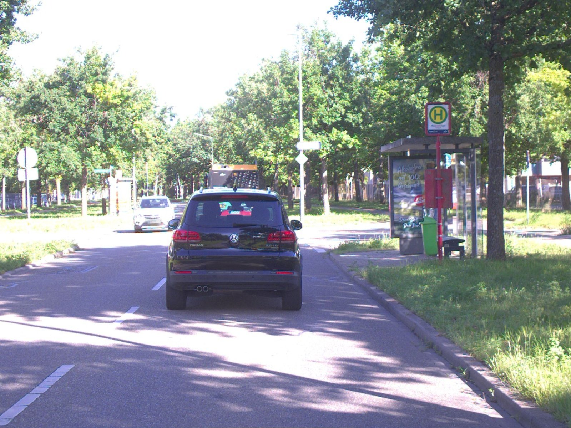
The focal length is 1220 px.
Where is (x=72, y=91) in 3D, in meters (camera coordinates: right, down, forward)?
(-11.26, -6.44, 64.59)

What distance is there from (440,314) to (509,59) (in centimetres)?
952

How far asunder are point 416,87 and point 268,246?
5304cm

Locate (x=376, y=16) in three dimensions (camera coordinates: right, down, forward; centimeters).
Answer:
(166, -357, 2226)

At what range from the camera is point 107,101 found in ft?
224

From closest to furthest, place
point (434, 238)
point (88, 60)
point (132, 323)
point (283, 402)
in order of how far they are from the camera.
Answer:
point (283, 402) < point (132, 323) < point (434, 238) < point (88, 60)

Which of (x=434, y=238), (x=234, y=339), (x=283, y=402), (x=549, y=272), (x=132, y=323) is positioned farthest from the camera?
(x=434, y=238)

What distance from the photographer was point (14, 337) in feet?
44.9

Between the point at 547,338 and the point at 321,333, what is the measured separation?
3.48 meters

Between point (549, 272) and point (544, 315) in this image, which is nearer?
point (544, 315)

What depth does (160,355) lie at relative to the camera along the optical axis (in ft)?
38.5

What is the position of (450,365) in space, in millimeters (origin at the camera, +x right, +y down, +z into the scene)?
(1522, 1397, 11338)

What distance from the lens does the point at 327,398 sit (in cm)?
937

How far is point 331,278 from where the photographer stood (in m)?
23.1

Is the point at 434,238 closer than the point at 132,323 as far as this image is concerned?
No

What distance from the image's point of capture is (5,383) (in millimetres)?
10166

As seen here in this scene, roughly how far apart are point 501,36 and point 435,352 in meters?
11.7

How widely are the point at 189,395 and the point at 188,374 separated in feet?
4.07

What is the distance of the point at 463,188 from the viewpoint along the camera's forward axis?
28.0m

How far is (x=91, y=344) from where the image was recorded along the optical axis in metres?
12.7

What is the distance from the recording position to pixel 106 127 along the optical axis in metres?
64.6

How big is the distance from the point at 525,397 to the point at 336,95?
50.7 meters

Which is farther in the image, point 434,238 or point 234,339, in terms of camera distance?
point 434,238
